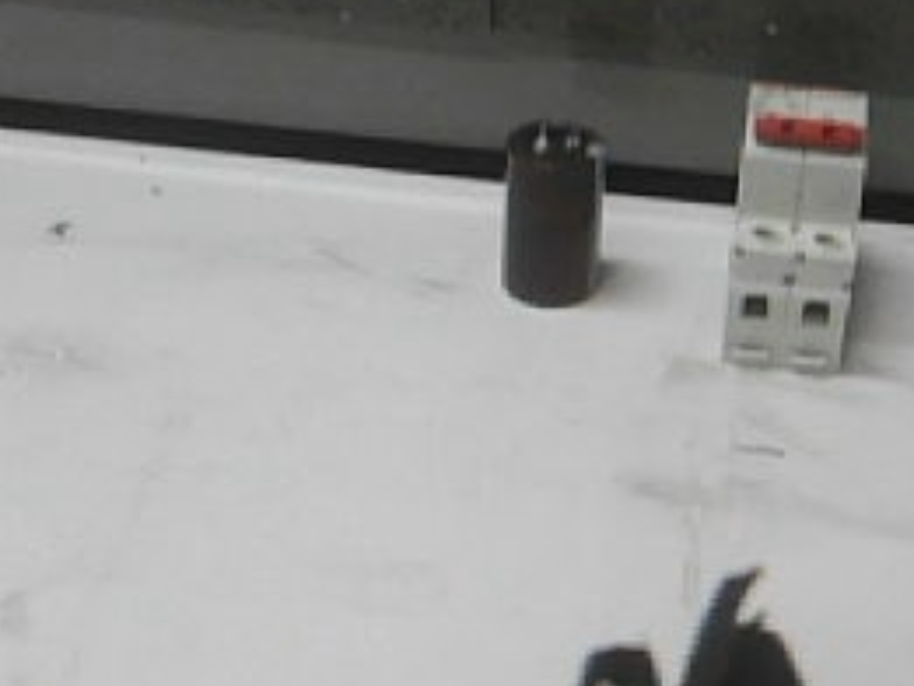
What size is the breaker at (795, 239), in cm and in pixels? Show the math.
Actual size ≈ 8.4 cm
Edges: (783, 370), (811, 88)
Apparent size = √((811 − 783)² + (370 − 88)²) = 283 px
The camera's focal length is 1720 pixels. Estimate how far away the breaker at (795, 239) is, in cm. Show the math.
Depth = focal length × actual size / apparent size = 1720 × 8.4 / 283 = 51.1 cm
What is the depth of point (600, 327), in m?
0.522
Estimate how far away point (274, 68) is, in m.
0.590
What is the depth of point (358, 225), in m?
0.562
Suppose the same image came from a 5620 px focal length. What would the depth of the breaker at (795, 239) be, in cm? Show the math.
Depth = focal length × actual size / apparent size = 5620 × 8.4 / 283 = 166.8 cm
